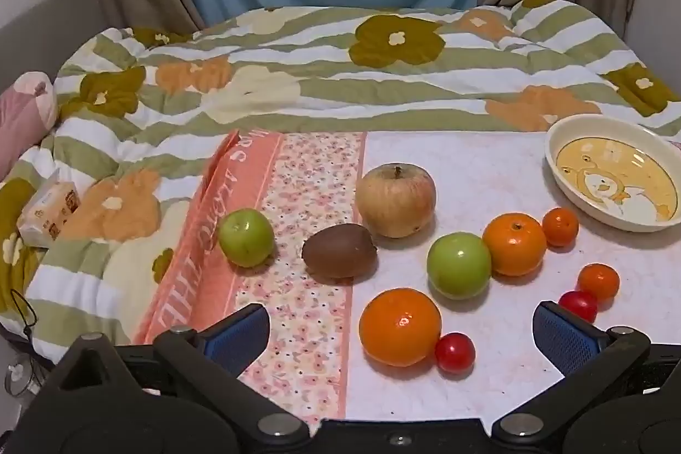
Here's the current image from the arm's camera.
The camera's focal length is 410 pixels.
Input: Quick one: is the kiwi at (335, 252) under 3 centimeters wide?
Output: No
Input: What's the 3D distance the flowered quilt at (149, 103) to the tomato at (598, 279) (cm)? Leave out the unit.
Output: 107.3
